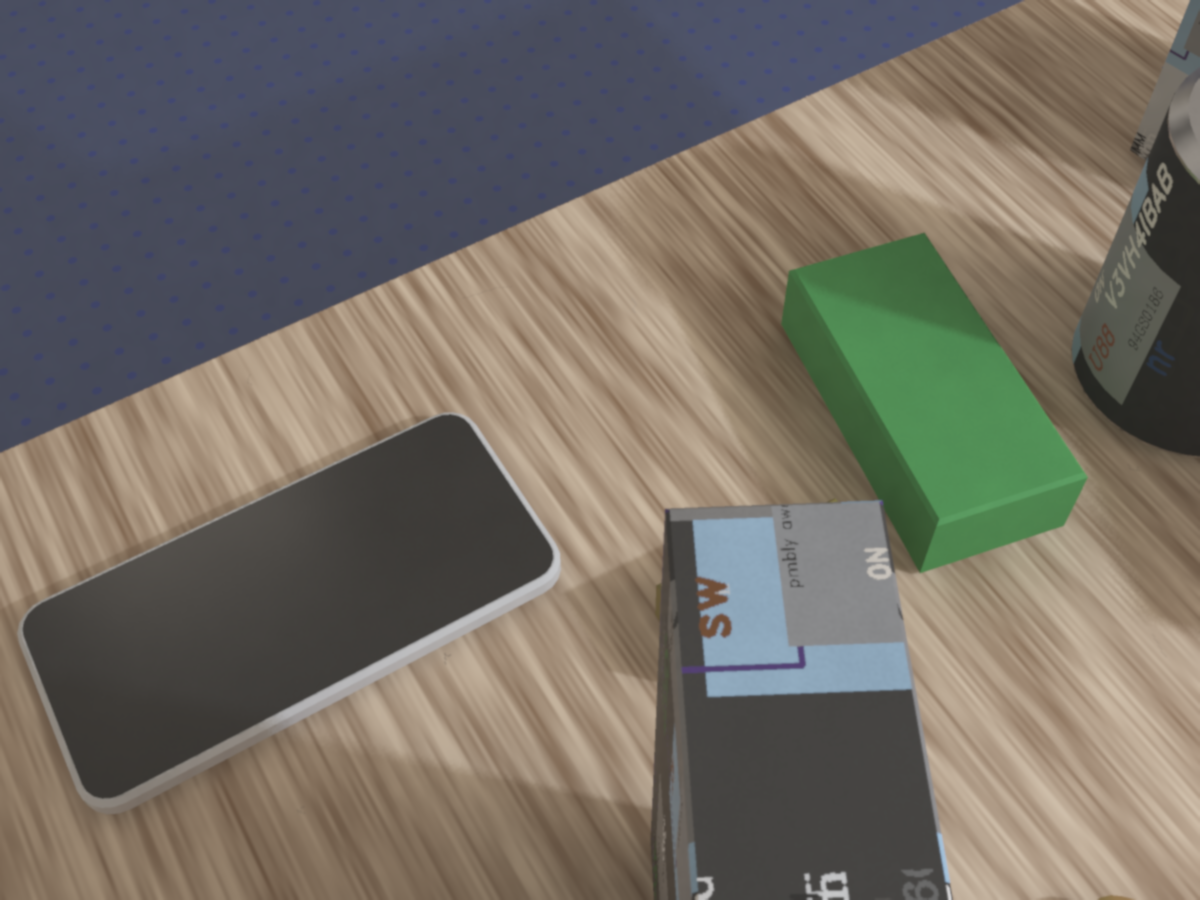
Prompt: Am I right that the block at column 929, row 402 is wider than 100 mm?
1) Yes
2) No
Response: 2) No

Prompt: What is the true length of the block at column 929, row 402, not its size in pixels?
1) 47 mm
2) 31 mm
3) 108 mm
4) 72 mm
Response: 3) 108 mm

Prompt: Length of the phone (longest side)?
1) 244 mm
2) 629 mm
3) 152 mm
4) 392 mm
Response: 3) 152 mm

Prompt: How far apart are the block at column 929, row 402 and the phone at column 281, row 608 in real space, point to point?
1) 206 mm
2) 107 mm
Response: 1) 206 mm

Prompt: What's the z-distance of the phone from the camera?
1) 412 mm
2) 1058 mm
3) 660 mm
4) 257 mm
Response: 1) 412 mm

